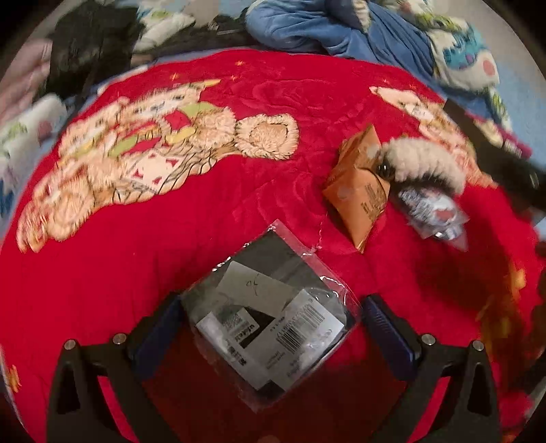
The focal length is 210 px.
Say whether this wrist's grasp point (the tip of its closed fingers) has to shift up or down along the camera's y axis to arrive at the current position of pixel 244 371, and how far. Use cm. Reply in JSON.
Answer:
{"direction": "down", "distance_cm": 2.9}

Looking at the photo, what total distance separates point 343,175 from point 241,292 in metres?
0.089

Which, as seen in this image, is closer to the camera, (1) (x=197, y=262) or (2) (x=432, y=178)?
(1) (x=197, y=262)

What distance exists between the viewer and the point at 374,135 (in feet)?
0.405

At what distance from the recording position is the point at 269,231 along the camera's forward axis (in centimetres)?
11.9

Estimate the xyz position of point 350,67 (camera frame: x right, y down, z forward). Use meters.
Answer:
(0.186, -0.402, 0.363)

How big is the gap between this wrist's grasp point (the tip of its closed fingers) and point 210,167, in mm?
99

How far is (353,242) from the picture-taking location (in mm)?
123

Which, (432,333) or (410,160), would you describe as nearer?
(432,333)

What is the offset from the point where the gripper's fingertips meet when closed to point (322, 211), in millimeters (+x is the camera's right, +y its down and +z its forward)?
(32, -48, 4)

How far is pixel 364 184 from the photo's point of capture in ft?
0.363

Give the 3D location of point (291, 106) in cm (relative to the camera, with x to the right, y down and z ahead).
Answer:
(2.2, -15.2, 21.8)

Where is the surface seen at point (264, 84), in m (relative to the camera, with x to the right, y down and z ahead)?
(-0.014, -0.228, 0.262)

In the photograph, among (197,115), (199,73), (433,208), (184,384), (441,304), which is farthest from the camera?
(199,73)

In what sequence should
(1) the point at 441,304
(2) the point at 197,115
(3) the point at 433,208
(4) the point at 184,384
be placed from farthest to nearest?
1. (2) the point at 197,115
2. (3) the point at 433,208
3. (1) the point at 441,304
4. (4) the point at 184,384

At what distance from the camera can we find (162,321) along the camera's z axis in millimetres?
77

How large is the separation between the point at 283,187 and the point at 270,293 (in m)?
0.076

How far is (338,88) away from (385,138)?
0.149 meters

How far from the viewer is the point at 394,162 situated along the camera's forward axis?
115mm

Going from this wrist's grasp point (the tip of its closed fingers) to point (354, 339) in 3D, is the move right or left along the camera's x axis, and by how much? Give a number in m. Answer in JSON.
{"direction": "right", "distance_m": 0.042}

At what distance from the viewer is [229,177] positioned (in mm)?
145

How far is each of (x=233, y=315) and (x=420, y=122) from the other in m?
0.364

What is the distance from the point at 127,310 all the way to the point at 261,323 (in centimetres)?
7.5

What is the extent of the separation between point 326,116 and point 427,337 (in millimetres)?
235

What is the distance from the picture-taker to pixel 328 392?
3.04 inches

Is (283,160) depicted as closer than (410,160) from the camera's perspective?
No

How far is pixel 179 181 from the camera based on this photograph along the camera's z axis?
141 millimetres
